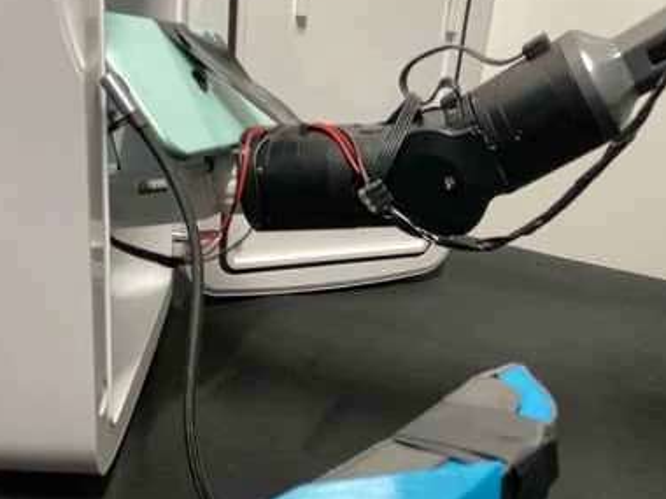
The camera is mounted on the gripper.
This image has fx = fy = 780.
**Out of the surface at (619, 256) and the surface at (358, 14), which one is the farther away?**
the surface at (619, 256)

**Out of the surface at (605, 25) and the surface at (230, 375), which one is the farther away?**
the surface at (605, 25)

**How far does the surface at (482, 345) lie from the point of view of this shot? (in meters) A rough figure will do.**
around 0.63m

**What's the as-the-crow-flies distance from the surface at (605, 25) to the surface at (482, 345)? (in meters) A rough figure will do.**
around 0.36m

